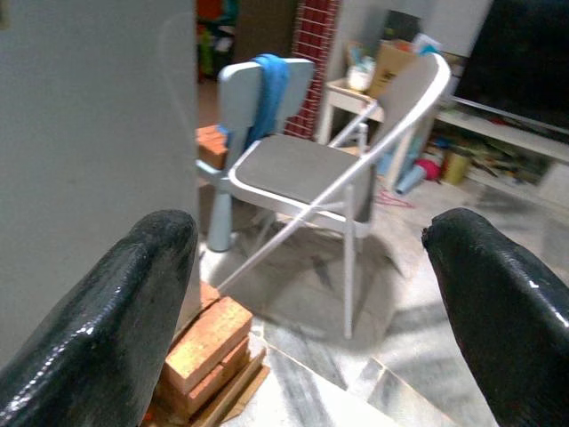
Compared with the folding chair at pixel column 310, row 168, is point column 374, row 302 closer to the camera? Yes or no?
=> No.
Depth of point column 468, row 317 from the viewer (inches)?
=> 3.2 inches.
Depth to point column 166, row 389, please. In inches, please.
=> 29.7 inches.
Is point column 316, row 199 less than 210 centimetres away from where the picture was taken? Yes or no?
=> Yes.
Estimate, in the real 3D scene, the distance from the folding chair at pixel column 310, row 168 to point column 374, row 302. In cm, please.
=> 50.7 centimetres.
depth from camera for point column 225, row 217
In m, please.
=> 1.192 metres.
